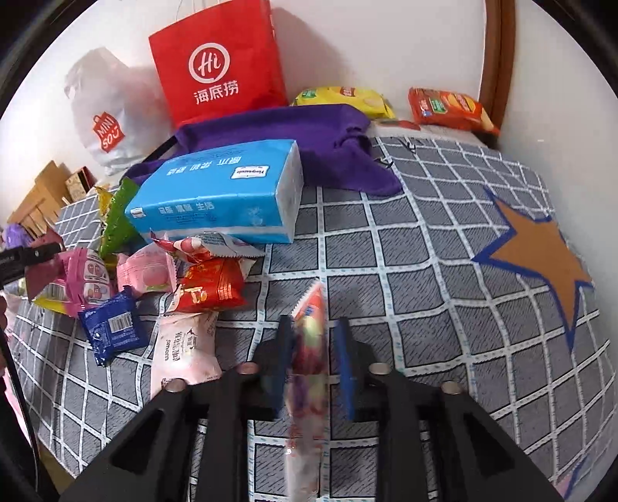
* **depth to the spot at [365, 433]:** 4 in
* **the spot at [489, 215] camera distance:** 7 in
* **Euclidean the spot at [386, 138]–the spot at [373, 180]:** 5 in
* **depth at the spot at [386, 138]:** 11 in
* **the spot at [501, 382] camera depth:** 4 in
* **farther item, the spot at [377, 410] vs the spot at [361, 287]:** the spot at [361, 287]
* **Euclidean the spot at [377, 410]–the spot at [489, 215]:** 9 in
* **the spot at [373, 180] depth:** 9 in
